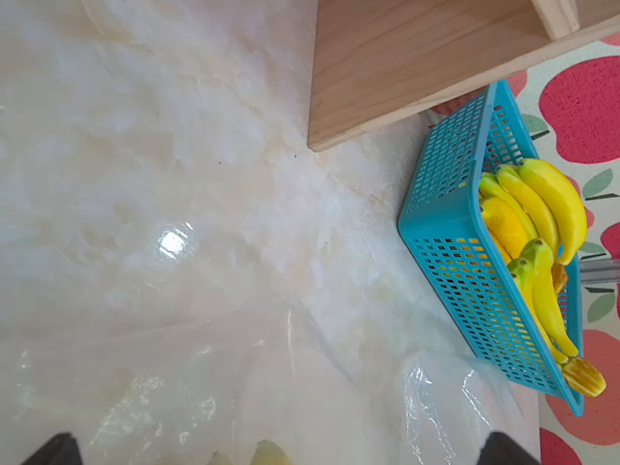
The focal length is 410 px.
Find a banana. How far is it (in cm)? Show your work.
Pixel: (541, 176)
Edge pixels: (538, 159), (578, 248)
Size in pixels = sqrt((578 - 538)**2 + (248 - 159)**2) = 98 px
Actual size ~ 13.5 cm
Depth = focal length * actual size / size in pixels = 410 * 13.5 / 98 = 56.5 cm
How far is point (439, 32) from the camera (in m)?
0.312
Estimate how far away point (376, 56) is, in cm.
35.6
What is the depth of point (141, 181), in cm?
26.0
